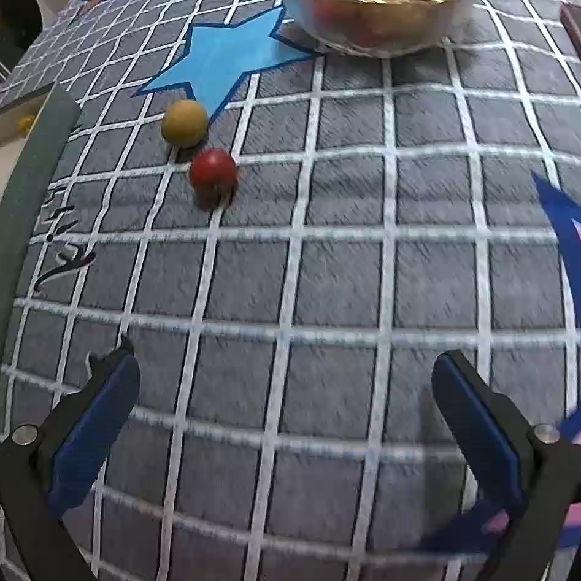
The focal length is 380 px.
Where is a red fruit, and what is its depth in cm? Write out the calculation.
Position in the image: (213, 168)
Edge pixels: (189, 169), (237, 169)
Apparent size = 237 - 189 = 48 px
Physical size ≈ 2.2 cm
Distance = focal length * physical size / apparent size = 380 * 2.2 / 48 = 17.4 cm
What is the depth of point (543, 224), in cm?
13.2
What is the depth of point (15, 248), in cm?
19.6
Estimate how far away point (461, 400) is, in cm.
8.9
